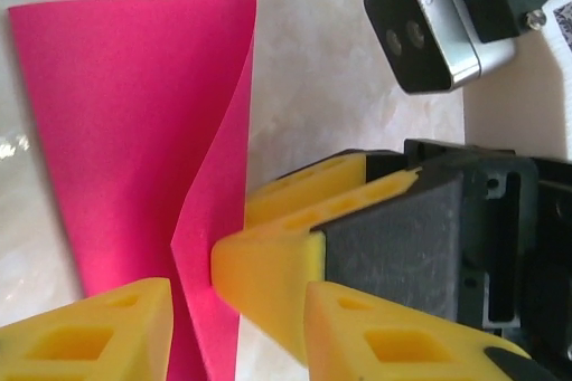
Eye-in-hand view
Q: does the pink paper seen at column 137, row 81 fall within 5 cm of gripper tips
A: nope
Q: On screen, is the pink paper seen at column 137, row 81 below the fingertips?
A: nope
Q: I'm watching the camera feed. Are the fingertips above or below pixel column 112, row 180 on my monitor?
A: below
